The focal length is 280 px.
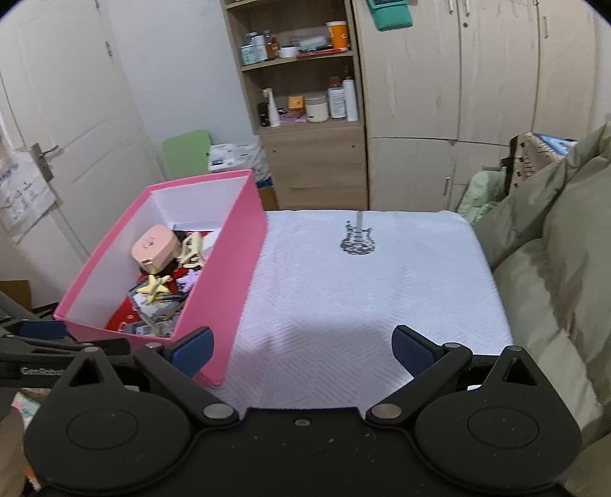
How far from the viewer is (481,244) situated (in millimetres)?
567

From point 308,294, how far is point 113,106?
66.85 inches

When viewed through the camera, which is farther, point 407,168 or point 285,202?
point 285,202

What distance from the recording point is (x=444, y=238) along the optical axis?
0.395 meters

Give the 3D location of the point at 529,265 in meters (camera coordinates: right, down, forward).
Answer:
(0.358, -0.003, 0.341)

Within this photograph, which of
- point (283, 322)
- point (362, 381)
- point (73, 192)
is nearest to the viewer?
point (362, 381)

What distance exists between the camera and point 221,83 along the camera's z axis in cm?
127.2

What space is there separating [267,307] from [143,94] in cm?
175.6

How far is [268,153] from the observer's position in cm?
123.2

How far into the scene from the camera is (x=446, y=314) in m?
0.306

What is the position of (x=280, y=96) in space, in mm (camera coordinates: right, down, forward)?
(-101, -836, 1217)

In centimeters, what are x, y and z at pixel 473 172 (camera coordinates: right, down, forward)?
(77.0, -42.3, 105.7)

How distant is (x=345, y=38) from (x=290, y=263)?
3.437 feet

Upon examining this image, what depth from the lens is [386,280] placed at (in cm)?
35.9

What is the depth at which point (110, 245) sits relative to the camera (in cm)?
36.0

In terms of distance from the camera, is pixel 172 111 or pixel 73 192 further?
pixel 172 111

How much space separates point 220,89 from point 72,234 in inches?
43.00

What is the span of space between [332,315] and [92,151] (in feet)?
5.099

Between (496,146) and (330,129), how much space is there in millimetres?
738

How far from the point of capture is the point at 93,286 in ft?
1.062

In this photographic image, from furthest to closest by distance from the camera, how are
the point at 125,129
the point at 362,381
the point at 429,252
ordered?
the point at 125,129 > the point at 429,252 > the point at 362,381

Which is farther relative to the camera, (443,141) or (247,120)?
(247,120)

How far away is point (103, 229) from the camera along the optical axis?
127.0cm
